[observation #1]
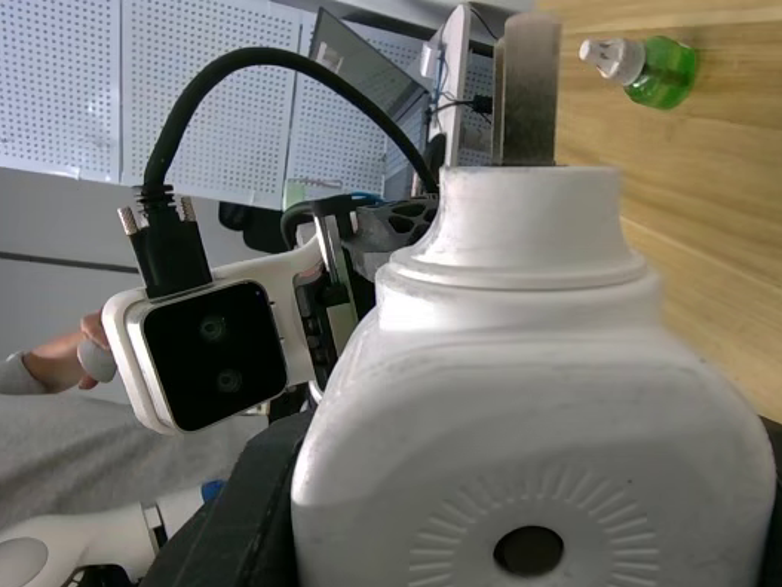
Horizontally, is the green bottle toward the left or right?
Right.
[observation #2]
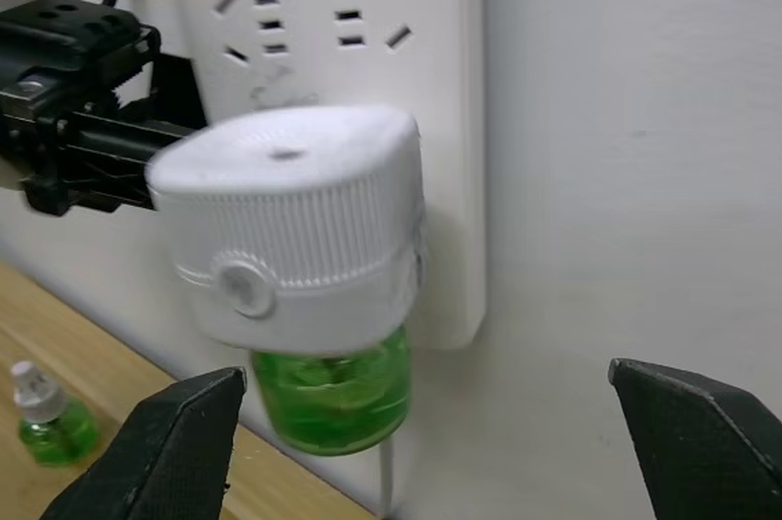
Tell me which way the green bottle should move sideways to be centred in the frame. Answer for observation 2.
Right.
